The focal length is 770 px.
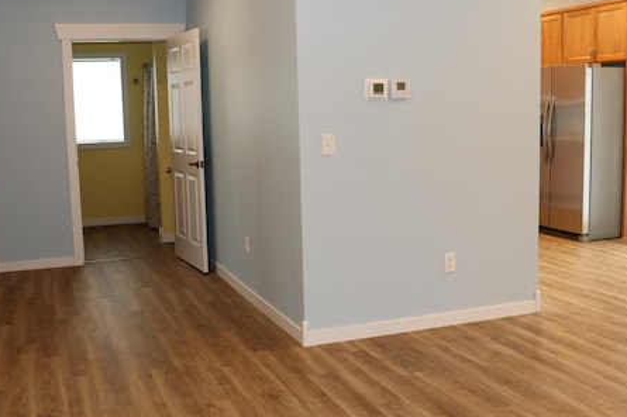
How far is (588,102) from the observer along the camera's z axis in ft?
23.4

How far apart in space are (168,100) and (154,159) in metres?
1.44

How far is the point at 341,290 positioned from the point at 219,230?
1.99m

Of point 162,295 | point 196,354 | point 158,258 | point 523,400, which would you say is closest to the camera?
point 523,400

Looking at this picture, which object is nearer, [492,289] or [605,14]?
[492,289]

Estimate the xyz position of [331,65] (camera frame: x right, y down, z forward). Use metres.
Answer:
(0.10, -0.77, 4.16)

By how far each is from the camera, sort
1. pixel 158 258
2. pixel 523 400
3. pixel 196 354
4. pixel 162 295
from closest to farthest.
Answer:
1. pixel 523 400
2. pixel 196 354
3. pixel 162 295
4. pixel 158 258

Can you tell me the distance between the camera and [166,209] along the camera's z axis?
7.68 meters

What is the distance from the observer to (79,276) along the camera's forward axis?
622cm

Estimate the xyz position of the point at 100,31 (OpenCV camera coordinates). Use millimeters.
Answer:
(-1807, -1501, 6532)

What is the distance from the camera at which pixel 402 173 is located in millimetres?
4398

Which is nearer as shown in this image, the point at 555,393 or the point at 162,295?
the point at 555,393

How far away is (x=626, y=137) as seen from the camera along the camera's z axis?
7.32 m

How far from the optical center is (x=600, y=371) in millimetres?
3770

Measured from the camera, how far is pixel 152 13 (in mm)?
6681

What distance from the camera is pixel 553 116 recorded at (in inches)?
292

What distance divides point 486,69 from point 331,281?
1535 millimetres

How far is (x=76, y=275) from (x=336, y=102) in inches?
123

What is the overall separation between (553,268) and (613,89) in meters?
2.16

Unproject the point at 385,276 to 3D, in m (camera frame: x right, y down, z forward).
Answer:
(0.41, 0.39, 4.42)

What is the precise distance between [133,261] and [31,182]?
1090 millimetres

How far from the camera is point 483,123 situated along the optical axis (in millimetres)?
4564

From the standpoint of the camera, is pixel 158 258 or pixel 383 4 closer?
pixel 383 4
